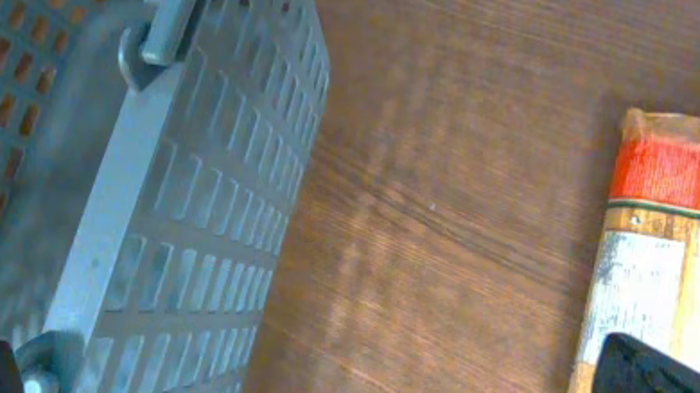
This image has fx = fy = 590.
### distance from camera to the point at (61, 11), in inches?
17.7in or so.

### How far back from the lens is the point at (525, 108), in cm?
Approximately 42.3cm.

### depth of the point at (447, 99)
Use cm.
43.6cm or so.

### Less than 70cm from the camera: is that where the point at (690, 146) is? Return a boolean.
True

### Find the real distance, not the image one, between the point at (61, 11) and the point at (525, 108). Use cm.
Looks like 37.0cm.

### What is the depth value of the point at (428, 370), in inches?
15.7in.

